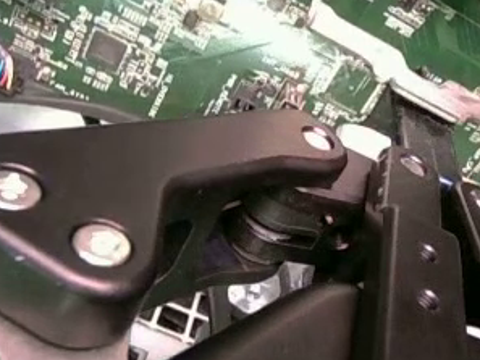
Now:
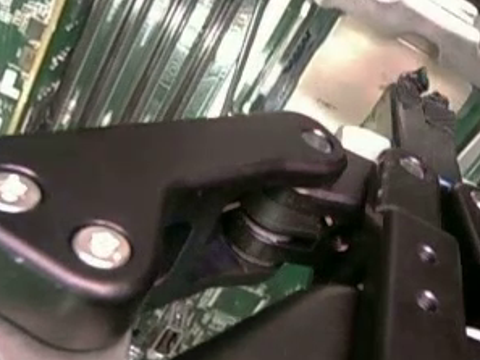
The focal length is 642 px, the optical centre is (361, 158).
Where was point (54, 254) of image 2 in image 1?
on the gripper
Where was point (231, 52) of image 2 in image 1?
out of view
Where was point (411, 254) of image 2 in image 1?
on the gripper
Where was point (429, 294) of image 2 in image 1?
on the gripper
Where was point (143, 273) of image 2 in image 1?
on the gripper
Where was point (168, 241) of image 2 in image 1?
on the gripper
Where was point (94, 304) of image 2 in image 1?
on the gripper
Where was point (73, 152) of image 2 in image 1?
on the gripper
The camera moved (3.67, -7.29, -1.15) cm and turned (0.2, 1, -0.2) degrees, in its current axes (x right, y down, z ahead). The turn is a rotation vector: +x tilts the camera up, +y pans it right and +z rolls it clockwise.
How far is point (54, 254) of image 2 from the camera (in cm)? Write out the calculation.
In image 1: it moves with the camera, so can't triangulate
Depth ≈ 6.5 cm
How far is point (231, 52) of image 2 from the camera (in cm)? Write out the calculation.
In image 1: out of view, so can't triangulate
Depth ≈ 17.4 cm
